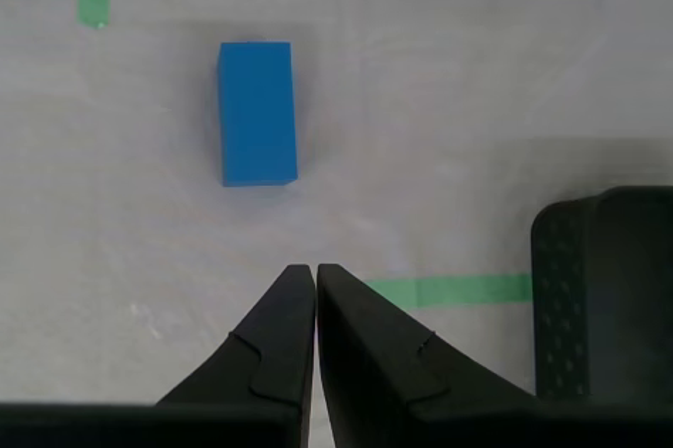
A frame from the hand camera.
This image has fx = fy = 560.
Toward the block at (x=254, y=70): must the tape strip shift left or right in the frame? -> Left.
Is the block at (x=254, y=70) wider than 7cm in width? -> No.
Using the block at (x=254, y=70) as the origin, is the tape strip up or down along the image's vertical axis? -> Down.
